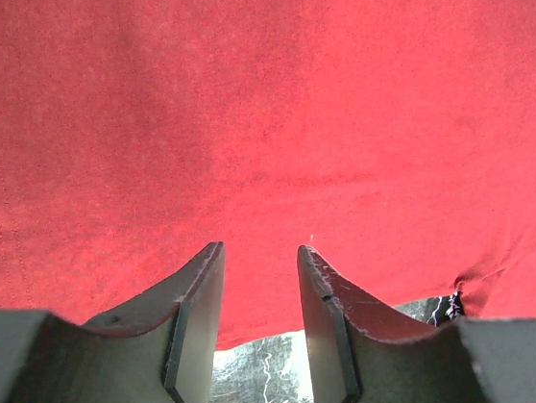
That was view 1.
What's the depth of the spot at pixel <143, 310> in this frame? 8.0 centimeters
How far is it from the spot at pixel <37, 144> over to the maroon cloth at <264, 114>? 11.9 centimeters
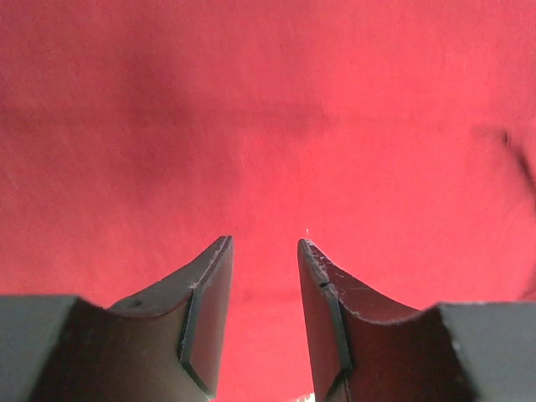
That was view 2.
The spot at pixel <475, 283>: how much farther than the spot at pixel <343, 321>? 29.0 centimeters
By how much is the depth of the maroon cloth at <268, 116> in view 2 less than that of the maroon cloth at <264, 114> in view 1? 2.9 centimeters
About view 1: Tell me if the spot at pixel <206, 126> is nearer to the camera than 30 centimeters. Yes
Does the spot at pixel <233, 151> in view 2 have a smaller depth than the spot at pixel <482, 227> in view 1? Yes
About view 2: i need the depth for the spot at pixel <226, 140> 18.4 centimeters
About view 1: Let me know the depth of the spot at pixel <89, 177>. 19.3 centimeters
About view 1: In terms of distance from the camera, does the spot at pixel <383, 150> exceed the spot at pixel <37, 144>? Yes
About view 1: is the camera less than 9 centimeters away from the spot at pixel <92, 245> No
